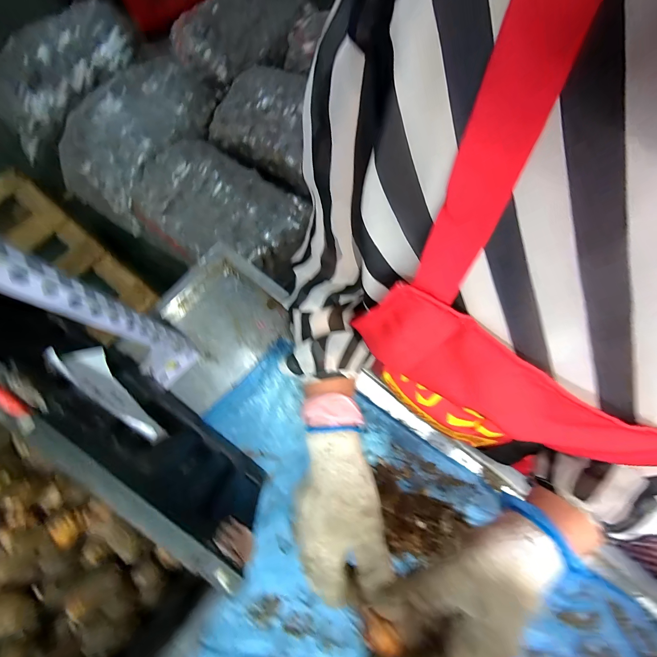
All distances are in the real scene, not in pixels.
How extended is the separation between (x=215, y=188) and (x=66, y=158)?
46.7 centimetres

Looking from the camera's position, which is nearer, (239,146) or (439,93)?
(439,93)

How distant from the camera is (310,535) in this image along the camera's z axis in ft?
0.795

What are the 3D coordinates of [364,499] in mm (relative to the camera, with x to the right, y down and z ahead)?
(30, 142, 246)

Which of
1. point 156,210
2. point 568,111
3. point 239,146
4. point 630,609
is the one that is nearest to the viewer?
point 568,111

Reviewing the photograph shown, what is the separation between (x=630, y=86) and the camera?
0.334 feet

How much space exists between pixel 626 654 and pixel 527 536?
1.156ft

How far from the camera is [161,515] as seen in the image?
19.8cm

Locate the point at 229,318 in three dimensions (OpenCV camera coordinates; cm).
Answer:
(-15.7, -1.7, 47.0)

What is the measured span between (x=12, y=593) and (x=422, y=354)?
478 mm

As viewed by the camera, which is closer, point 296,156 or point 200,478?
point 200,478

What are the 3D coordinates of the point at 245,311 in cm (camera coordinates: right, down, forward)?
(-13.3, -2.7, 47.5)

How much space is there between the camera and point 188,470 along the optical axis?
306 mm

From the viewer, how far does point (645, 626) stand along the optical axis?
0.386 m

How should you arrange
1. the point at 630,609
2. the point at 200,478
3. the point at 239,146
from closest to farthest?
the point at 200,478 → the point at 630,609 → the point at 239,146

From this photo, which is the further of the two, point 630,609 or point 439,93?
point 630,609

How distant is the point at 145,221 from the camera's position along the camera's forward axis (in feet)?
2.939

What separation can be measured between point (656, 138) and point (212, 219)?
0.948m

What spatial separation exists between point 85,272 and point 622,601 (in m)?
1.686

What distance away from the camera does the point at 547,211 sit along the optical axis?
13.4cm

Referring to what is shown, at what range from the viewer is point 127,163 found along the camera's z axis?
953mm

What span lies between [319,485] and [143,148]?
1136mm

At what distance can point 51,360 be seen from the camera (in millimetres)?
283
